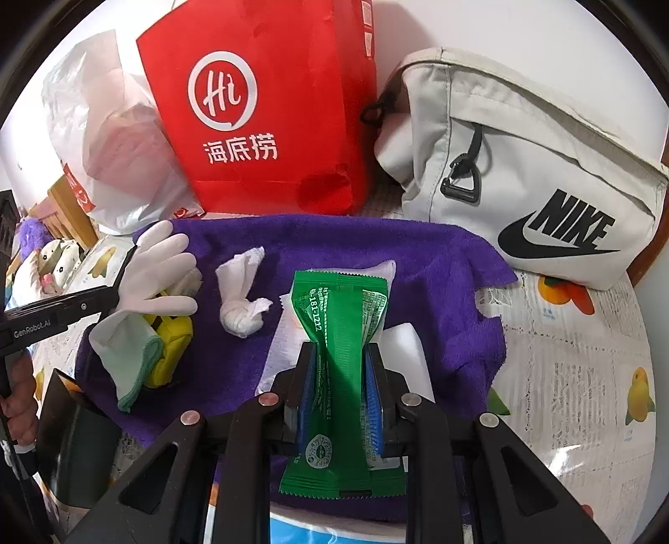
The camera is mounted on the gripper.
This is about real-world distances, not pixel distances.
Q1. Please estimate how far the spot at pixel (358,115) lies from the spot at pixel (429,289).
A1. 16.3cm.

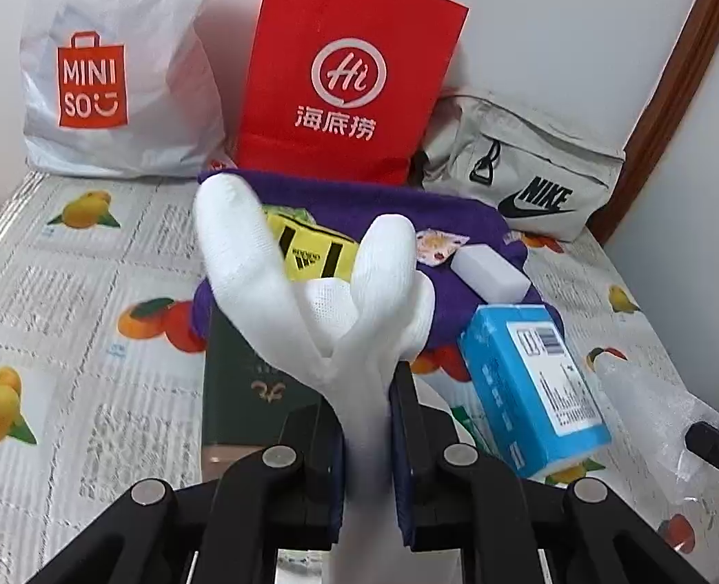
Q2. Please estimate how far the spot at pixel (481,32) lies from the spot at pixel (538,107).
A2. 17.5cm.

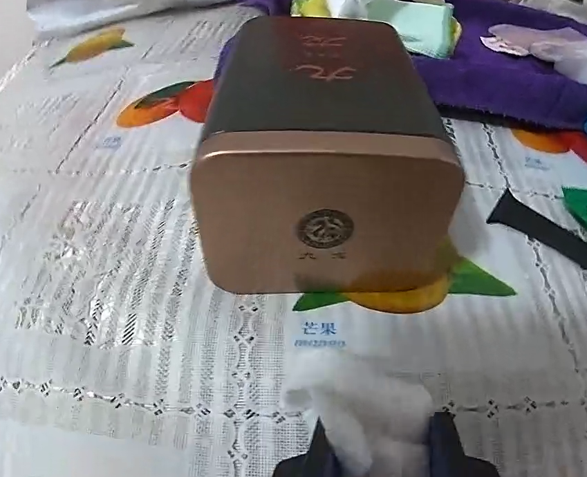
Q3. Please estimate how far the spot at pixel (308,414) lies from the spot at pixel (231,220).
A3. 6.4cm.

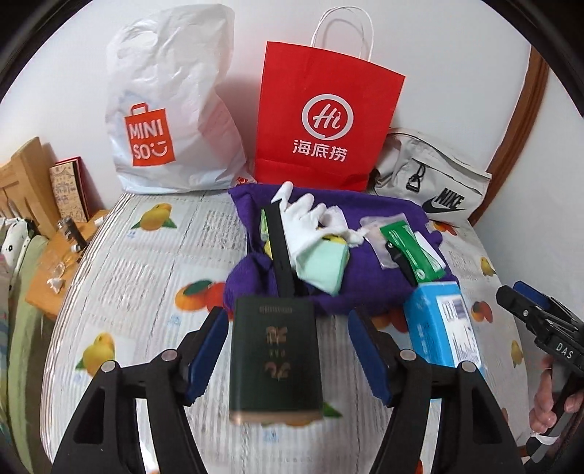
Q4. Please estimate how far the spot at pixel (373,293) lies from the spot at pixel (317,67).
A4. 33.5cm.

